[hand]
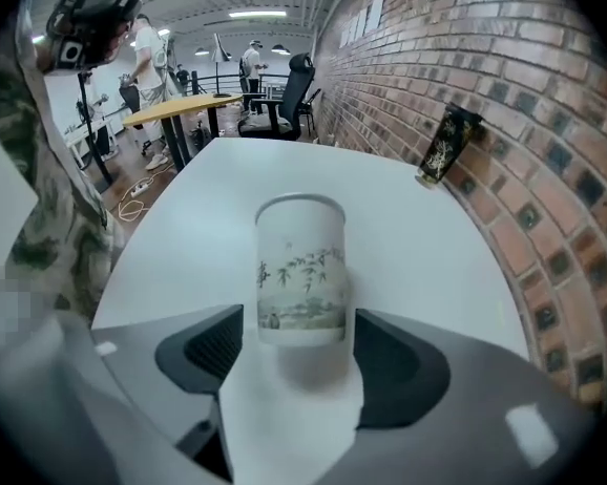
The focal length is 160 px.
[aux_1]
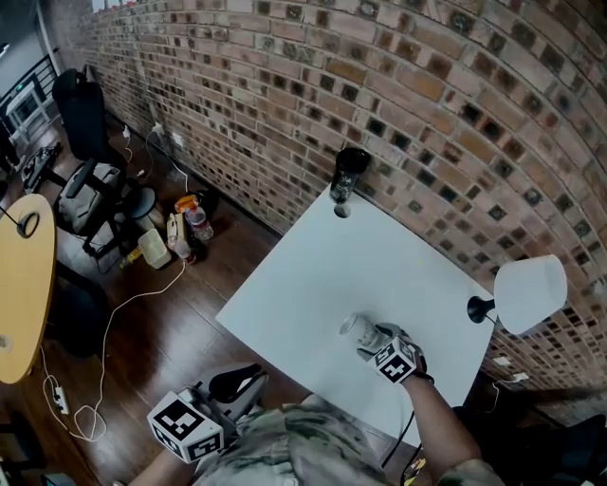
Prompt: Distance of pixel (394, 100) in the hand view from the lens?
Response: approximately 489 mm

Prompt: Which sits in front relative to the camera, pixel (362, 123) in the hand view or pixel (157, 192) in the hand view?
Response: pixel (362, 123) in the hand view

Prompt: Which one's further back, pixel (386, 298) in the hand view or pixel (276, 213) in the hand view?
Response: pixel (386, 298) in the hand view

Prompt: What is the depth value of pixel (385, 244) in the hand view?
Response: approximately 191 mm

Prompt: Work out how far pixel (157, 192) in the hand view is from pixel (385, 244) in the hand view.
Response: approximately 1958 mm

